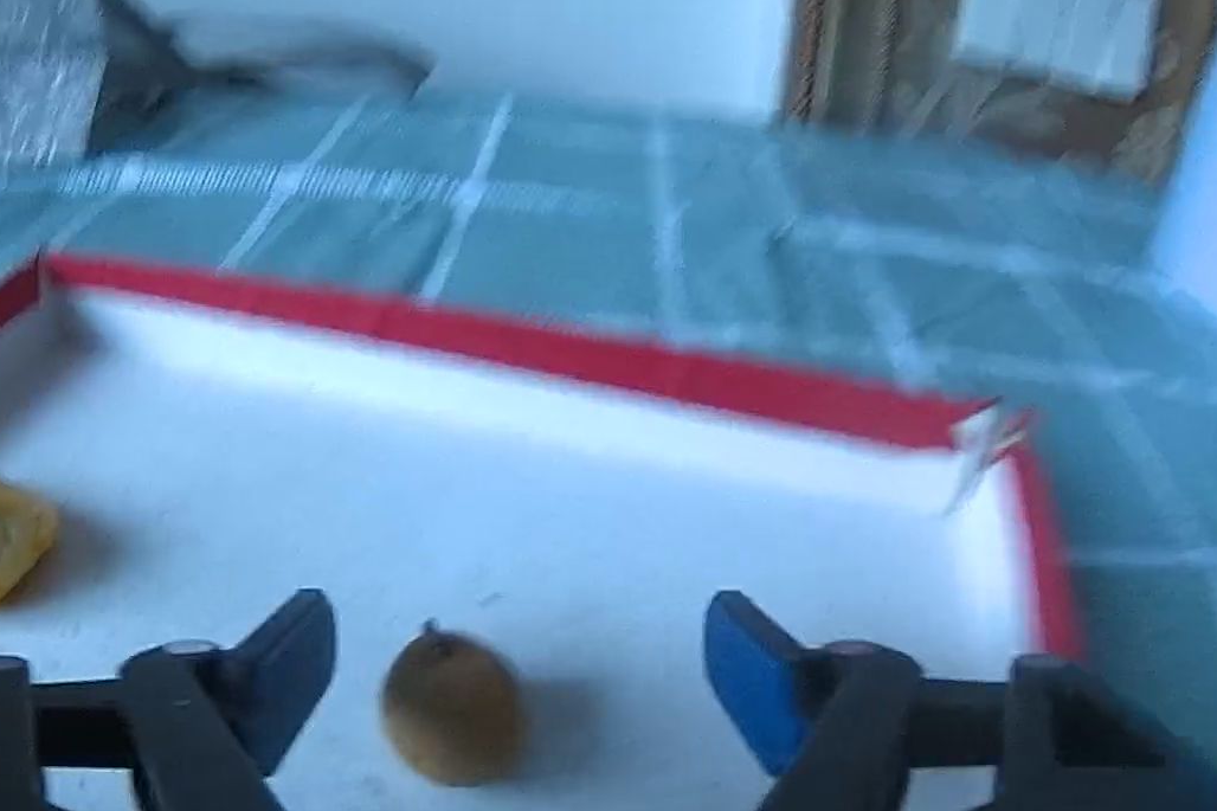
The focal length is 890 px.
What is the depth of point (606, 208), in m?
0.401
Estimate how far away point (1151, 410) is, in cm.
28.7
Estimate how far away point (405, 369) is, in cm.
25.8
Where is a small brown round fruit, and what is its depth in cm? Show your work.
Pixel: (448, 699)
Endpoints: (385, 683), (525, 739)
Size in pixels = sqrt((525 - 385)^2 + (739 - 683)^2) = 151 px
Real size: about 2.9 cm
Depth = focal length * real size / size in pixels = 890 * 2.9 / 151 = 17.1 cm
